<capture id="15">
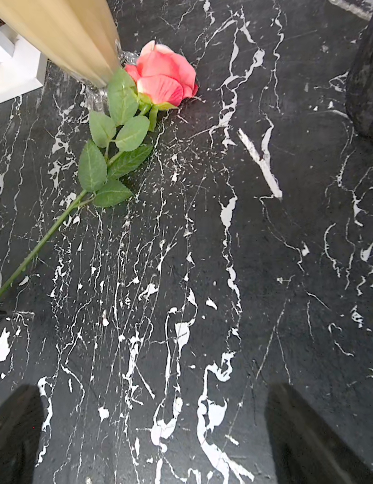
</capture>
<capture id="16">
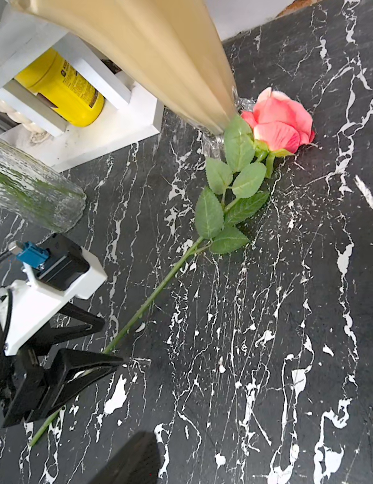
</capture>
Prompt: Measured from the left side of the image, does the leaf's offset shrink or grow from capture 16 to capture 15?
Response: shrink

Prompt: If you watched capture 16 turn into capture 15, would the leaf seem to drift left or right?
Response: left

